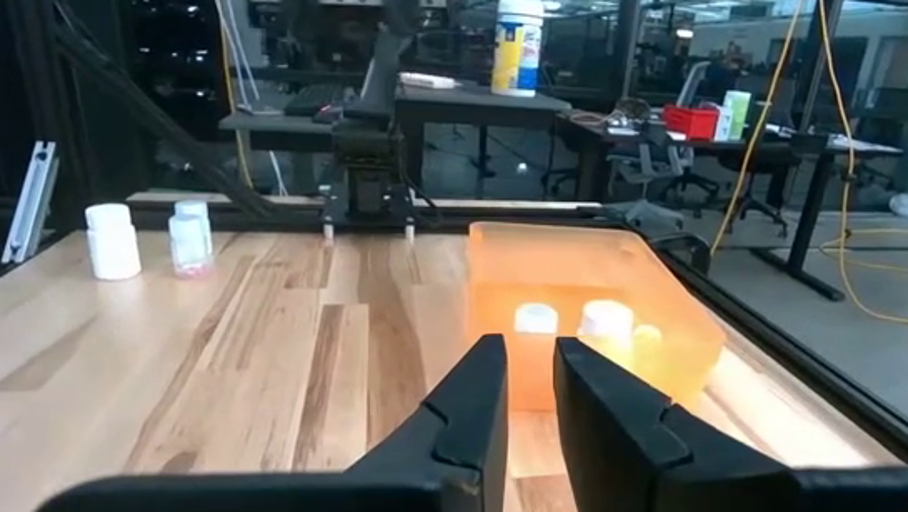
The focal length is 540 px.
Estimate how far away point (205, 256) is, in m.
0.586
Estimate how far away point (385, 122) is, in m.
0.689
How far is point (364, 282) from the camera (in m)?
0.589
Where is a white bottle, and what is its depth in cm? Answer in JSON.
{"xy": [112, 230], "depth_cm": 53.4}
